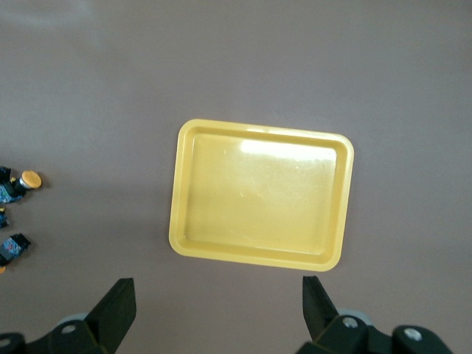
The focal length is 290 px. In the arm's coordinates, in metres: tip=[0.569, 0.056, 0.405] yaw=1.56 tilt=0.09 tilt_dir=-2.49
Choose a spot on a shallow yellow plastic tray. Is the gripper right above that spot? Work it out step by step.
Shallow yellow plastic tray: pixel (261, 192)
Spot straight below the gripper: (241, 199)
Error right in the picture: about 0.039 m
Error up in the picture: about 0.013 m
Picture right, in the arm's axes = (cos(yaw), sin(yaw)) = (cos(1.56), sin(1.56)) = (0.011, 1.000)
Picture up, in the arm's axes = (-sin(yaw), cos(yaw)) = (-1.000, 0.011)
Move = error right * picture right + error up * picture up = 0.039 * (0.011, 1.000) + 0.013 * (-1.000, 0.011) = (-0.013, 0.039) m
Target = tip + move = (0.569, 0.056) + (-0.013, 0.039) = (0.556, 0.095) m
Length of the move = sqrt((-0.013)^2 + 0.039^2) = 0.041 m
Lined up (within 0.02 m)? 0.041 >= 0.02, so no
